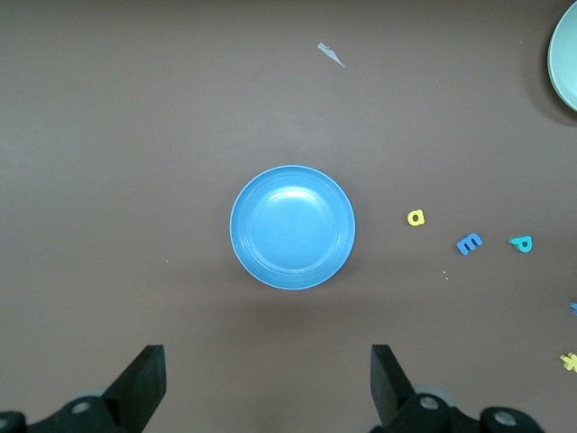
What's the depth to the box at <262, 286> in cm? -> Not in this picture.
